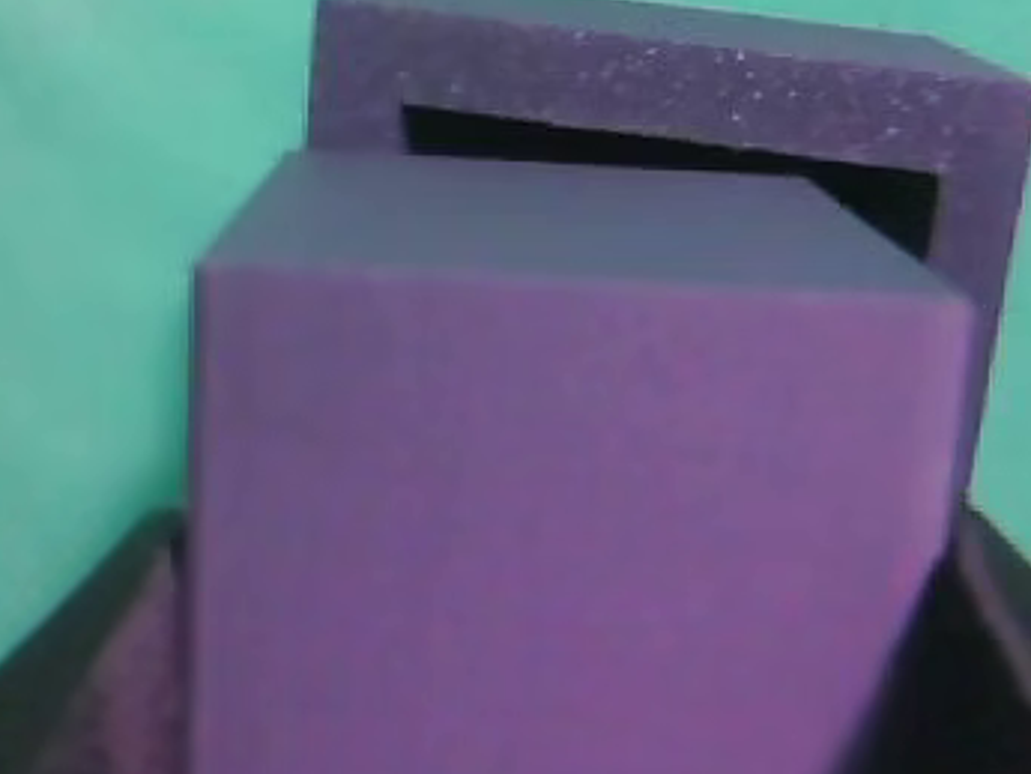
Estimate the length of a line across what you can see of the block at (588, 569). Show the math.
Real size ~ 5.4 cm
Edges: (189, 559), (927, 578)
Size in pixels = sqrt((927 - 189)**2 + (578 - 559)**2) = 738 px
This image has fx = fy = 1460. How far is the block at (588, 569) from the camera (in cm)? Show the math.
Distance = focal length * real size / size in pixels = 1460 * 5.4 / 738 = 10.7 cm
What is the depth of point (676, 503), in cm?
10.7
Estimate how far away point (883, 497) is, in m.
0.108
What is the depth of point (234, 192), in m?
0.253
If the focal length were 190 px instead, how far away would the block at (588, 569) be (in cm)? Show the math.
Distance = focal length * real size / size in pixels = 190 * 5.4 / 738 = 1.4 cm
